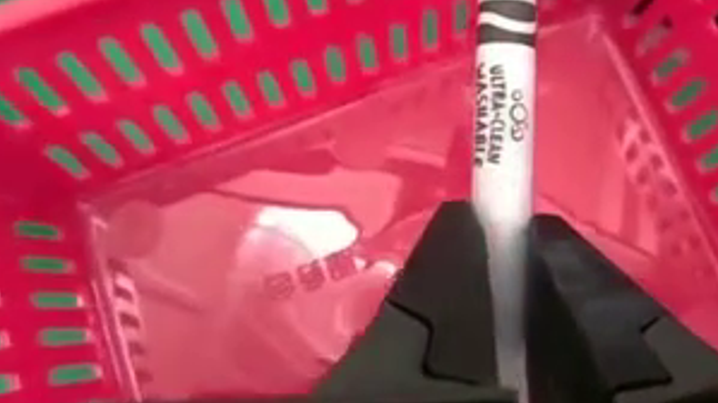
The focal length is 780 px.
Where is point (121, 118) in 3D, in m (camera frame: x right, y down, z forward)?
(-0.045, -0.016, 0.151)

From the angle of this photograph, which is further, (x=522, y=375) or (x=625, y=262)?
(x=625, y=262)

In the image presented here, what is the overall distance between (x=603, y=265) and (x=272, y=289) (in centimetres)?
8.5

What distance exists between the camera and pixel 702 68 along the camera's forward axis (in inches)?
5.73

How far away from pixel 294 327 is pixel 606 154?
0.07 meters

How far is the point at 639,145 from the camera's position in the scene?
0.16 m

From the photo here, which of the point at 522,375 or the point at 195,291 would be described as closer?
the point at 522,375

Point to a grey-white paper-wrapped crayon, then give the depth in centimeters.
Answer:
(500, 80), 10.4 centimeters

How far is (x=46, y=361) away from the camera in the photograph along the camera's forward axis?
0.476 feet

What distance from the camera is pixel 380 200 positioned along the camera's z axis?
6.42 inches

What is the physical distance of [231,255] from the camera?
16.1cm

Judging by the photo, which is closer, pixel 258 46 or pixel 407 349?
pixel 407 349

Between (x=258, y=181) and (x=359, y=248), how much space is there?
0.03 meters

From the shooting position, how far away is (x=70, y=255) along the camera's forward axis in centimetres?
16.0

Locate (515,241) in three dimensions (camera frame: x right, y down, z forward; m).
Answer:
(0.019, 0.005, 0.096)

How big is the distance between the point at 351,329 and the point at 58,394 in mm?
53

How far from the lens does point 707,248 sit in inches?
6.11

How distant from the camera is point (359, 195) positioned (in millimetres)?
164
